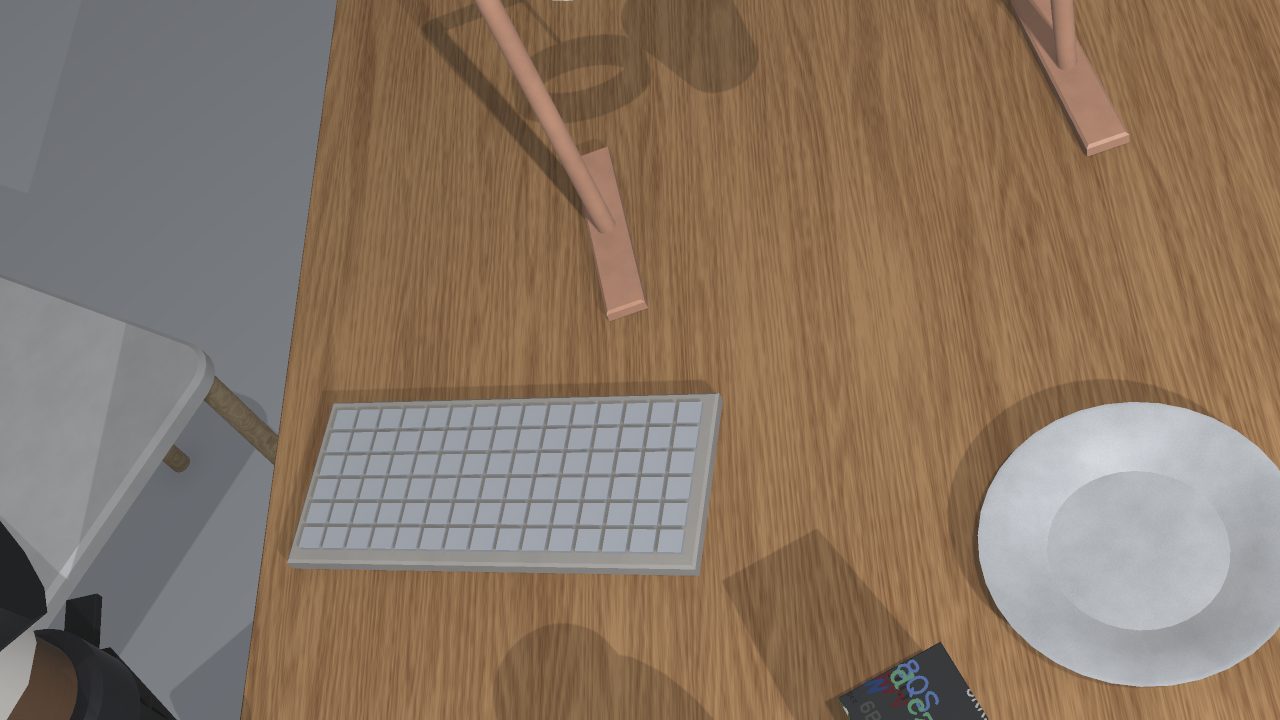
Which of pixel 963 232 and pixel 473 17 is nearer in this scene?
pixel 963 232

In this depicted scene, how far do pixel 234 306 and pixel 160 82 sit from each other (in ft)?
1.967

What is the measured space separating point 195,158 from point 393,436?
158.5 centimetres

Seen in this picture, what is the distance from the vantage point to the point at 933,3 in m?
1.126

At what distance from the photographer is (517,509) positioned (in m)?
0.972

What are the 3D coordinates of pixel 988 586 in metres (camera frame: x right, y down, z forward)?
(0.204, 0.133, 0.842)

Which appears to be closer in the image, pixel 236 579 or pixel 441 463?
pixel 441 463

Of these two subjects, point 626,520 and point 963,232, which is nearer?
point 626,520

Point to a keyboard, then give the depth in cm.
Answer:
(513, 485), 98.4 cm

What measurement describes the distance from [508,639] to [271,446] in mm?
812

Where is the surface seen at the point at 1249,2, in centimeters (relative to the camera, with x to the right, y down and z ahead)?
(43.9, -25.7, 103.4)

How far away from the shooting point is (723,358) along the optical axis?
1008 millimetres

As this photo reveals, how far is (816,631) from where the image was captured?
881 millimetres

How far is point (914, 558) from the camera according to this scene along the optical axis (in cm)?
88.7

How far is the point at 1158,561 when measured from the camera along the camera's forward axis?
0.836 m

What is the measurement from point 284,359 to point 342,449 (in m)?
1.149

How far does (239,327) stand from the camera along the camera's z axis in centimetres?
221.1

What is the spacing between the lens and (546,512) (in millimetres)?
964
